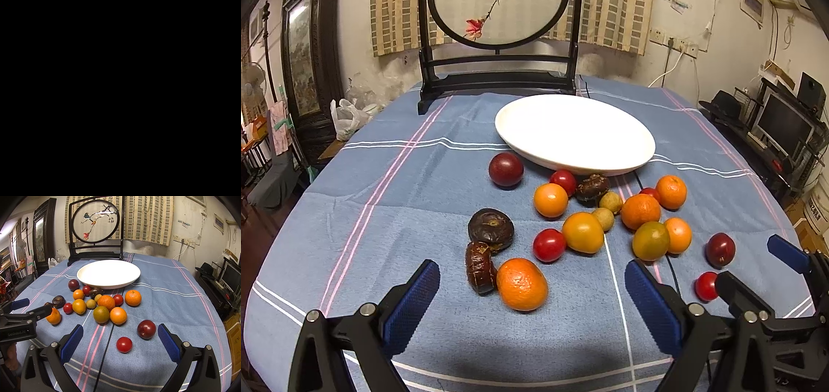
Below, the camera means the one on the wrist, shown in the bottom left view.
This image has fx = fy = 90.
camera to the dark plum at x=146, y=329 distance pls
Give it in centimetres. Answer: 16.7 centimetres
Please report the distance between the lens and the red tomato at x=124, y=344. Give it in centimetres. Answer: 14.9 centimetres
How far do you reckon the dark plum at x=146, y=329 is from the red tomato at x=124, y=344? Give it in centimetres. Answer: 5.1 centimetres
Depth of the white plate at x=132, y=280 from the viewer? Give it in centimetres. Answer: 29.5 centimetres
